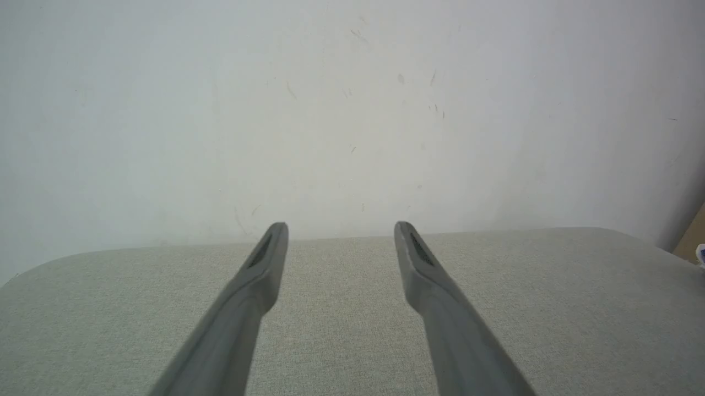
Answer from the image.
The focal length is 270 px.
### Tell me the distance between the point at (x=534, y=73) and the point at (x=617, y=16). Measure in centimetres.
about 21 centimetres

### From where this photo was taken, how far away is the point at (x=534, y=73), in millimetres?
about 525 millimetres

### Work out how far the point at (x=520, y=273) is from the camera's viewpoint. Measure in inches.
about 14 inches

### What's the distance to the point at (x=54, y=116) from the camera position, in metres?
about 0.42 metres

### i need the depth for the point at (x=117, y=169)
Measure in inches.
about 19 inches

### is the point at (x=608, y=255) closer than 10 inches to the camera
no

